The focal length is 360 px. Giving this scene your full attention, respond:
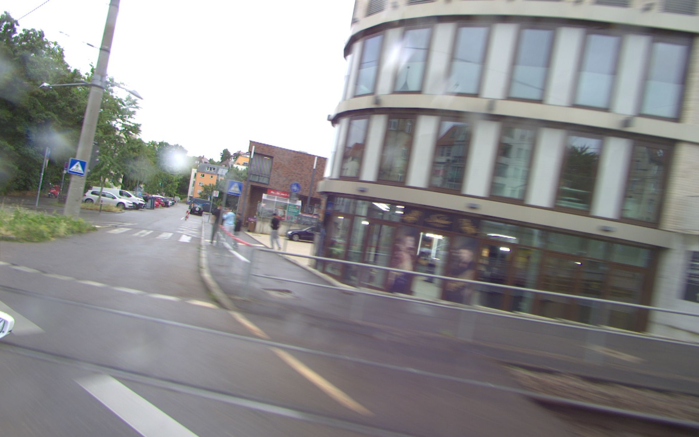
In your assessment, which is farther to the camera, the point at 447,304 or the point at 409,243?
the point at 409,243

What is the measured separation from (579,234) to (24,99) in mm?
30998

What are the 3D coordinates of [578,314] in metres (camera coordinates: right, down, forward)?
(7.48, 2.73, 11.81)

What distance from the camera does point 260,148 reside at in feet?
129

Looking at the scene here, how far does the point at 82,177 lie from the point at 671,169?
20783mm

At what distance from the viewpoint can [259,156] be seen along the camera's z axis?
130 ft

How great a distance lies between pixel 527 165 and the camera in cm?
1080

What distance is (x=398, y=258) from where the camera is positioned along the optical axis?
11.4 metres

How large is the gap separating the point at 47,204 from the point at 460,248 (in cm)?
2896

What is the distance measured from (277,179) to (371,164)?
1159 inches

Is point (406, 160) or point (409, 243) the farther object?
point (406, 160)

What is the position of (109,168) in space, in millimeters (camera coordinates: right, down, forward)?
(-18886, -4534, 28043)

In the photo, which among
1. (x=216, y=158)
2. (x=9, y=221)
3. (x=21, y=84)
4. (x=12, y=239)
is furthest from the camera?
(x=21, y=84)

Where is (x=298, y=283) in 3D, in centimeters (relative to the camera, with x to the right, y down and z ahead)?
(-132, 134, 901)

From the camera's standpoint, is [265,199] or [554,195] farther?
[265,199]

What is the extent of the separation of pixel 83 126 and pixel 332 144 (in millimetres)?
31355

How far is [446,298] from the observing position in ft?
35.8

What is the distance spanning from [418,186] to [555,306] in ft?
19.7

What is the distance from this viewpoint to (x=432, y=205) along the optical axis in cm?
1098

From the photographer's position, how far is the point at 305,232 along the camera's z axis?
29.7 m

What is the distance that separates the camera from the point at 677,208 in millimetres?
9928

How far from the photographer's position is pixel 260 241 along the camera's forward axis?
23.3 m

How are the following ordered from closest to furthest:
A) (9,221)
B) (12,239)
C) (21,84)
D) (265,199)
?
(12,239) < (9,221) < (21,84) < (265,199)
